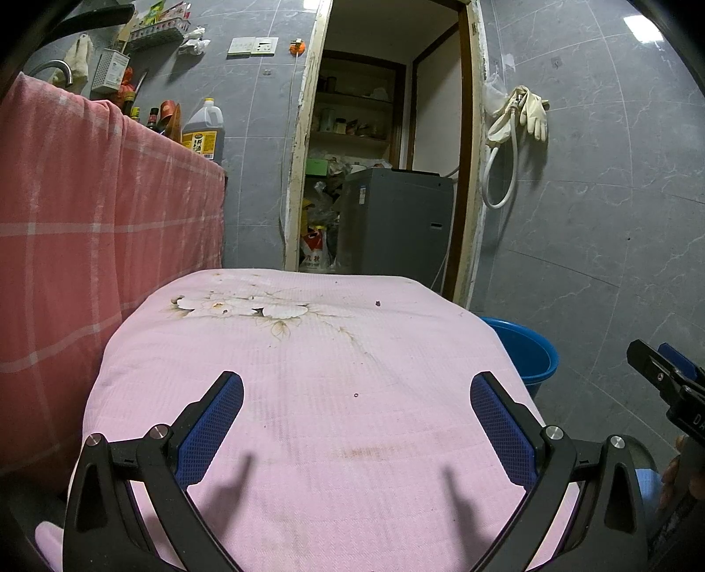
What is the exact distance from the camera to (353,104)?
1868mm

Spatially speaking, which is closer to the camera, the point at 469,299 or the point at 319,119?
the point at 469,299

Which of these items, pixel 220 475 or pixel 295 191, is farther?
pixel 295 191

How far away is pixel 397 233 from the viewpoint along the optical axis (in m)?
1.333

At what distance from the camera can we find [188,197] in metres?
0.440

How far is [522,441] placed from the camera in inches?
2.45

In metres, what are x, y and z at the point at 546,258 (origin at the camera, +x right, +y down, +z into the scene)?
(0.684, -0.135, 0.784)

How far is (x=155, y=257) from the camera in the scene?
34.6cm

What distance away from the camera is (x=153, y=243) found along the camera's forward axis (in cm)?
32.8

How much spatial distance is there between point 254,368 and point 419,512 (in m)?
0.155

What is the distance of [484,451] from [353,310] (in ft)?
0.696

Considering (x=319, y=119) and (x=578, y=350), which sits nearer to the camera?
(x=578, y=350)

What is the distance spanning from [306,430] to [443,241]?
4.706 feet

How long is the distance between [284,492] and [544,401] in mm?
1005

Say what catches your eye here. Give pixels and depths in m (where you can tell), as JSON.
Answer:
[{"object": "red checked cloth", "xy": [88, 229]}, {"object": "pink cloth", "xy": [309, 396], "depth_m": 0.172}]

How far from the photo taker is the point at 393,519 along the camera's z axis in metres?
0.093

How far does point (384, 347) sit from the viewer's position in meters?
0.244

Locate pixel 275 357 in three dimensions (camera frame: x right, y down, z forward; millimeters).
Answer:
(-64, 50, 210)
